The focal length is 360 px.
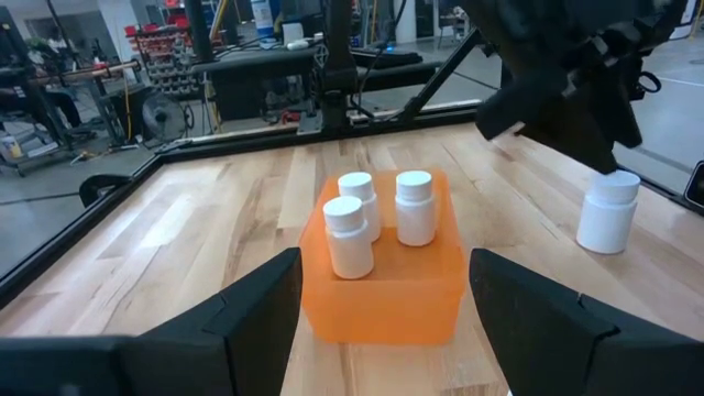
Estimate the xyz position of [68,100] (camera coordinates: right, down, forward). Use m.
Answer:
(-2.629, -0.926, 3.234)

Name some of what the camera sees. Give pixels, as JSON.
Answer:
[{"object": "basket", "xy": [384, 279]}]

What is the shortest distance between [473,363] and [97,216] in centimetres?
54.1

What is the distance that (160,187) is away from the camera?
601mm

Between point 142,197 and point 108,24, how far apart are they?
3.57 meters

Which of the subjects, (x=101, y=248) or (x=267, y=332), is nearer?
(x=267, y=332)

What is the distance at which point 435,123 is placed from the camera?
0.72 m

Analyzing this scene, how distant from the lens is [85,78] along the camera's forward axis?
9.831 ft

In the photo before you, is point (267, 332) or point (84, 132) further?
point (84, 132)

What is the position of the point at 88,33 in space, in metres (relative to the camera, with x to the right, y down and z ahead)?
(-2.397, -1.511, 3.169)

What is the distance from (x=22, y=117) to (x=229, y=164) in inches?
145.48

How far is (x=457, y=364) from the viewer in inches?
9.97

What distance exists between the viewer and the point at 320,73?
64.9 centimetres

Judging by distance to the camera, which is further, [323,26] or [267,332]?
[323,26]

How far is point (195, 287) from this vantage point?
1.159 feet

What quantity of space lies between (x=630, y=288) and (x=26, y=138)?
14.242ft

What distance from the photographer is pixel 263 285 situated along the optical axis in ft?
0.26

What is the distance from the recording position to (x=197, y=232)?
45.3 cm
